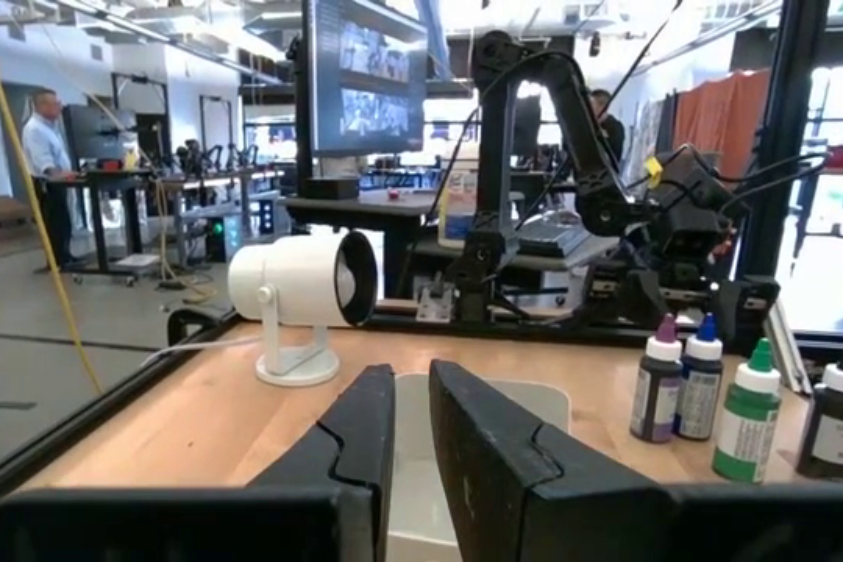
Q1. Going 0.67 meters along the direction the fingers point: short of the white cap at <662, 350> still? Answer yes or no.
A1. No.

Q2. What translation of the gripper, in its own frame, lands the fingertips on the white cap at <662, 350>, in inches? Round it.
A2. right: 10, down: 6, forward: 12

